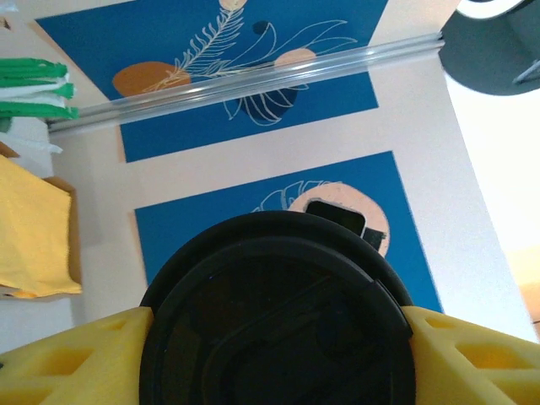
- distance from the round black lid at [278, 312] to pixel [151, 357]: 0.03 m
- camera range to the round black lid at [278, 312]: 0.09 m
- pixel [434, 180] distance to camera: 0.77 m
- pixel [310, 264] depth value: 0.09 m
- measured depth of pixel [151, 357]: 0.08 m
- depth diff pixel [499, 140] - pixel [202, 226]: 1.28 m
- lens-to-pixel [443, 95] distance: 0.80 m
- pixel [234, 279] → pixel [202, 226] length: 0.67 m
